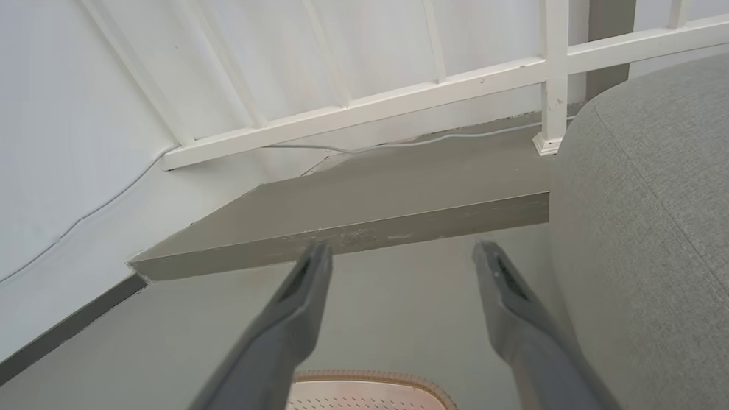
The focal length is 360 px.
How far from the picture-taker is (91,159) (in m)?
0.775

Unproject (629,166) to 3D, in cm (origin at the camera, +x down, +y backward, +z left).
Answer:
(-3.0, -26.1, -20.2)

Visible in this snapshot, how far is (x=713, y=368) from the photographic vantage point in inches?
6.13

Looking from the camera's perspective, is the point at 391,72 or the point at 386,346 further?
the point at 391,72

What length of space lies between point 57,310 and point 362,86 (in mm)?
882

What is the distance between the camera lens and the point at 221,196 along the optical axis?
958 mm

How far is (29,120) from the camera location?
2.294 ft

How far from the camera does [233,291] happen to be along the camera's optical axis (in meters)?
0.788

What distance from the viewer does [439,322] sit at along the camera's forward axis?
1.820 ft

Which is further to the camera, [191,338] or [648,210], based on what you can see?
[191,338]

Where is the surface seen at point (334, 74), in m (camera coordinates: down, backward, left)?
(-0.243, -0.694, 0.054)

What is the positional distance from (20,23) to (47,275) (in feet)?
1.635

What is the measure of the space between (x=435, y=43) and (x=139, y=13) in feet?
1.904

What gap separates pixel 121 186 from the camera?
2.697 feet

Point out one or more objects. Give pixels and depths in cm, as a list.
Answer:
- basket (390,395): 38.6 cm

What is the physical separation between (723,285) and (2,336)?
1.173m

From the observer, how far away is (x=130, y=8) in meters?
0.728

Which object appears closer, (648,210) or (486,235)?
(648,210)
